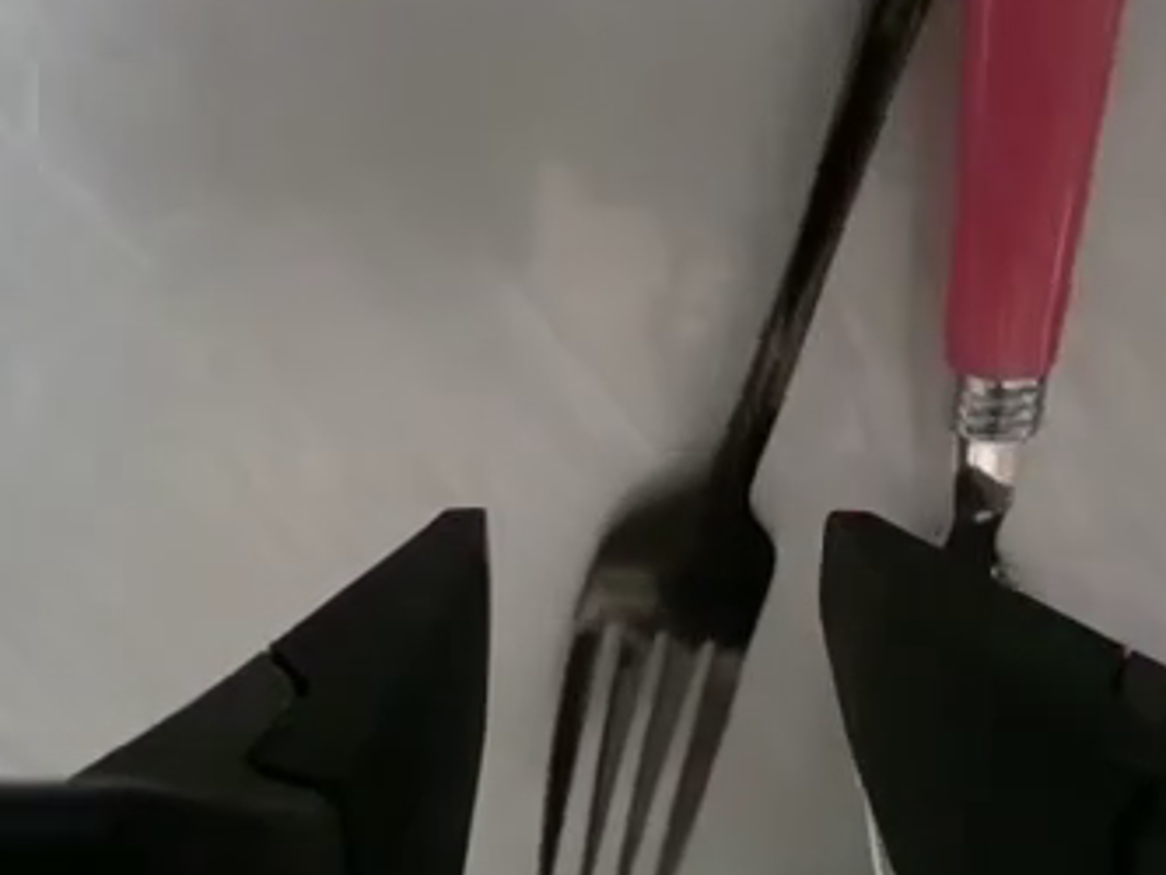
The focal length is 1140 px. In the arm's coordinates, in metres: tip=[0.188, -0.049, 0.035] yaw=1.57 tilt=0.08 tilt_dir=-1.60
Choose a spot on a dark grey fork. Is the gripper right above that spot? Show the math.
Dark grey fork: at (656, 663)
Spot straight below the gripper: (658, 328)
Offset right in the image ≈ 0.002 m
Offset up in the image ≈ -0.066 m
Image right, in the arm's axes = (cos(yaw), sin(yaw)) = (cos(1.57), sin(1.57)) = (0.001, 1.000)
Image up, in the arm's axes = (-sin(yaw), cos(yaw)) = (-1.000, 0.001)
Move = offset right × image right + offset up × image up = 0.002 × (0.001, 1.000) + (-0.066) × (-1.000, 0.001) = (0.066, 0.002) m
Target = tip + move = (0.188, -0.049) + (0.066, 0.002) = (0.254, -0.047) m
Distance to move = √(0.066² + 0.002²) = 0.066 m
Lined up (within 0.02 m)? 0.066 ≥ 0.02, so no
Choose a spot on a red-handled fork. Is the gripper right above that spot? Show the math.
Red-handled fork: at (1052, 40)
Spot straight below the gripper: (658, 328)
Offset right in the image ≈ 0.050 m
Offset up in the image ≈ 0.046 m
Image right, in the arm's axes = (cos(yaw), sin(yaw)) = (cos(1.57), sin(1.57)) = (0.001, 1.000)
Image up, in the arm's axes = (-sin(yaw), cos(yaw)) = (-1.000, 0.001)
Move = offset right × image right + offset up × image up = 0.050 × (0.001, 1.000) + 0.046 × (-1.000, 0.001) = (-0.046, 0.050) m
Target = tip + move = (0.188, -0.049) + (-0.046, 0.050) = (0.142, 0.001) m
Distance to move = √((-0.046)² + 0.050²) = 0.068 m
Lined up (within 0.02 m)? 0.068 ≥ 0.02, so no
